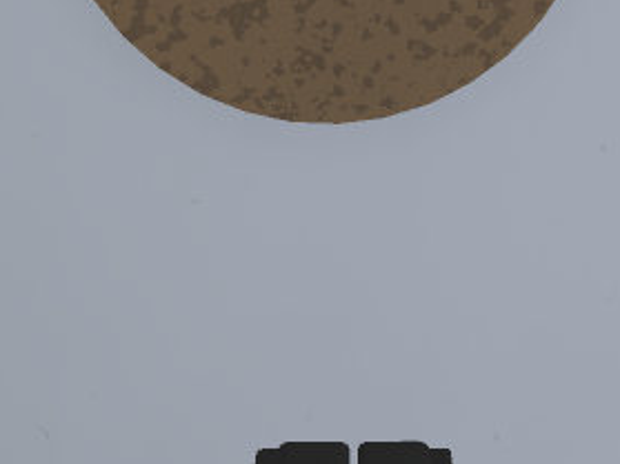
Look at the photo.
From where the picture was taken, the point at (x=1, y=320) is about 0.22 m away.
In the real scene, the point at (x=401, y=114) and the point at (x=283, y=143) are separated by 0.02 m, point to point.
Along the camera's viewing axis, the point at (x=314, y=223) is 0.21 m out.
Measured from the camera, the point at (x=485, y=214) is 0.21 m away.
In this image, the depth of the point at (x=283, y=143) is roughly 0.21 m.
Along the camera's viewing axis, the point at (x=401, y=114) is 0.21 m out.
